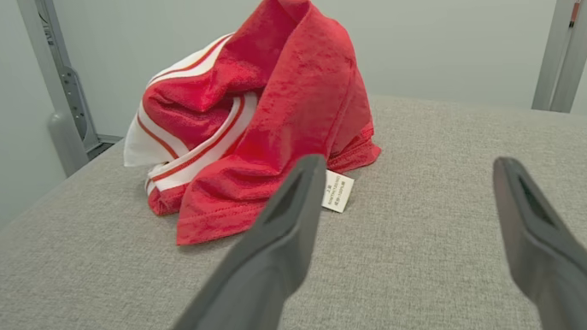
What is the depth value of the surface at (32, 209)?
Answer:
Close to 15.3 inches.
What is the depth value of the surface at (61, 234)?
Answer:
Close to 13.2 inches.
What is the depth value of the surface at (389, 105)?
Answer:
Close to 18.3 inches.
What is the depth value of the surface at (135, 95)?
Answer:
Close to 39.0 inches.
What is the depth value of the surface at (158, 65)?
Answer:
Close to 36.6 inches.
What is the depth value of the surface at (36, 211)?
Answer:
Close to 14.9 inches.
